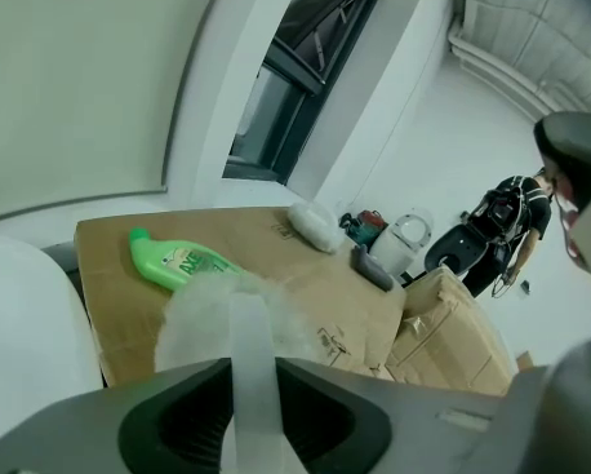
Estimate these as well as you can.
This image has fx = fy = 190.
How far from the camera would you say the green bottle at (x=177, y=258) is? Answer in cm. Roughly is fine. Say it as you would aloud. -> Twenty-two centimetres
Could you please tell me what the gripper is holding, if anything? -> A pale brush-like object, held by its handle.
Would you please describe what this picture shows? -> A tilted view from a gripper shows a pale, fluffy-looking object in front of a cardboard surface with a green bottle and other items on it, with a window and a person in dark clothes in the background.
Determine whether the spot at pixel (x=227, y=224) is positioned at a distance of less than 20 centimetres from the camera. Answer yes or no. -> No
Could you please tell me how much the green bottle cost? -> Sorry, the photo can't tell me that.
